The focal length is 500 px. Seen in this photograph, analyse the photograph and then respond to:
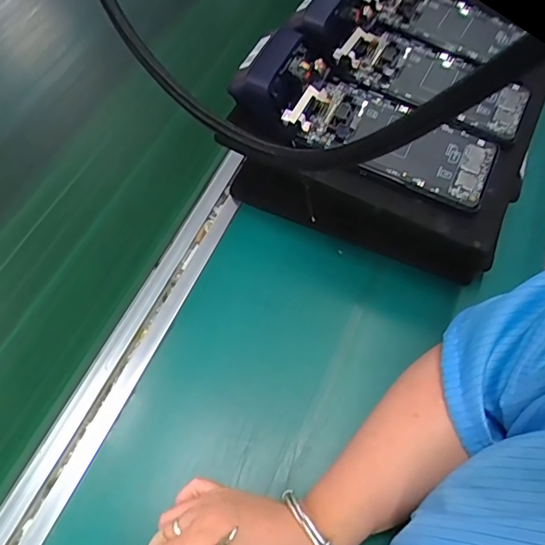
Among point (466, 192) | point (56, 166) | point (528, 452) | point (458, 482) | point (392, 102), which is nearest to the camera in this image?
point (528, 452)

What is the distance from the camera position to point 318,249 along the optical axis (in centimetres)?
50.4

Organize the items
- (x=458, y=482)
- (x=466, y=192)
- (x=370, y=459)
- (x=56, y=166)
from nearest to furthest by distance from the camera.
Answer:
(x=458, y=482)
(x=370, y=459)
(x=466, y=192)
(x=56, y=166)

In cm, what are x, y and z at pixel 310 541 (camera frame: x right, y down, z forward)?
(2.4, 16.9, 31.1)

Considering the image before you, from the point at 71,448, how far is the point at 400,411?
262mm

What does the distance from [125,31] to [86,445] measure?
0.331m

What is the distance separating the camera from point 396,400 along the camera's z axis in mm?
363

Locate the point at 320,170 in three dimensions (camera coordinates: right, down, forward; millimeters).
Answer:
(41, -87, 423)

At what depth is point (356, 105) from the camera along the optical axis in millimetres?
434

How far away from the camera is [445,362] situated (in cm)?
35.3

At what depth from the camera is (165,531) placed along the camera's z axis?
325 mm

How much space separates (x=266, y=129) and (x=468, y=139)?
17.0 cm

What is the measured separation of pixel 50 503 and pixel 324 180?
33.3 cm

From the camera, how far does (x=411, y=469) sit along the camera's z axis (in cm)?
33.2

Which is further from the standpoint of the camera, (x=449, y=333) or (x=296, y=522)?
(x=449, y=333)

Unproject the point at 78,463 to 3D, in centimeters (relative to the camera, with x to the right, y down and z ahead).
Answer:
(-15.5, 15.2, 39.6)

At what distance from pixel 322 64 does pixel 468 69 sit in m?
0.133

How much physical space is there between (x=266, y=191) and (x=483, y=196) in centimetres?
19.2

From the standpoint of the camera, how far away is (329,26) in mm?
450

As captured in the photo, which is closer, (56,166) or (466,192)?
(466,192)

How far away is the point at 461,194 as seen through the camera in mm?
398

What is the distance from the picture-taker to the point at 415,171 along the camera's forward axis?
0.401 meters

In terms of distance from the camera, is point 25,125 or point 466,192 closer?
point 466,192
